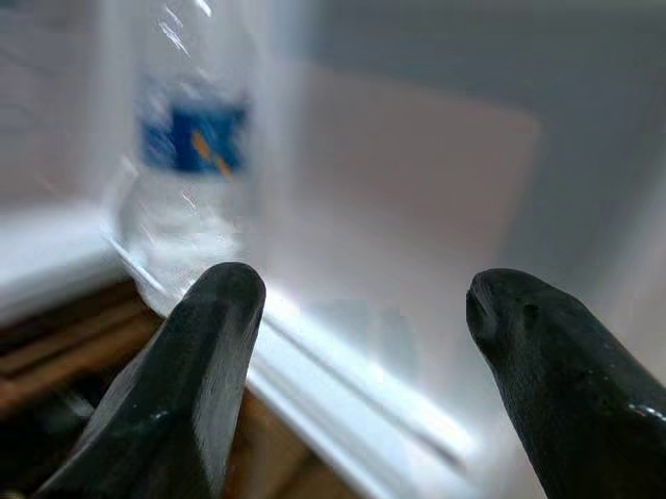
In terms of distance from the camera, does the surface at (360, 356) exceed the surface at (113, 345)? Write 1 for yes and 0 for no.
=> 0
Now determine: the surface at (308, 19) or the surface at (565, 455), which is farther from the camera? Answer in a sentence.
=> When the surface at (308, 19) and the surface at (565, 455) are compared by camera distance, the farther is the surface at (308, 19).
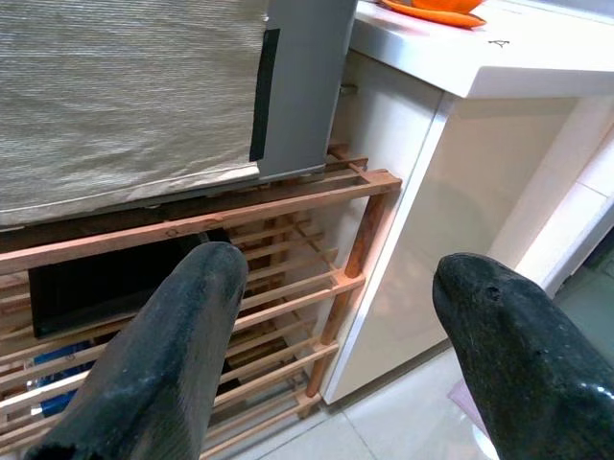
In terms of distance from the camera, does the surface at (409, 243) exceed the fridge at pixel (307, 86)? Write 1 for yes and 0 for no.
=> 1
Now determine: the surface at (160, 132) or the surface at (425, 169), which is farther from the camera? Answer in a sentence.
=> When the surface at (160, 132) and the surface at (425, 169) are compared by camera distance, the farther is the surface at (425, 169).
